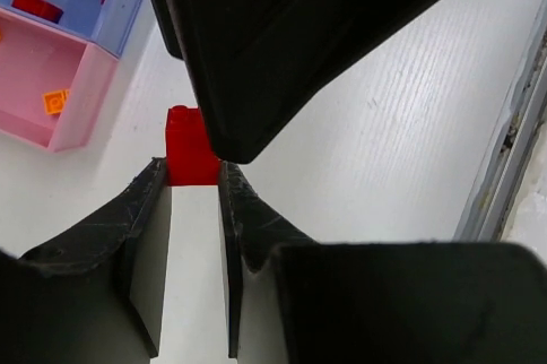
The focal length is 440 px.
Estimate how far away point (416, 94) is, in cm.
34.4
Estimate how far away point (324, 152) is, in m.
0.344
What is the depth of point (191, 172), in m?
0.135
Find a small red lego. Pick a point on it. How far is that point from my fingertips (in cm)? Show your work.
Where the fingertips would meet: at (192, 169), depth ~ 14.9 cm
Small red lego: at (192, 165), depth ~ 13.5 cm
Ahead = object depth - fingertip depth = 13.5 - 14.9 = -1.4 cm
Right of the fingertips ~ 0.1 cm
Down from the fingertips ~ -0.3 cm
Straight-line distance = sqrt(ahead**2 + right**2 + down**2) = sqrt((-1.4)**2 + 0.1**2 + (-0.3)**2) = 1.4 cm
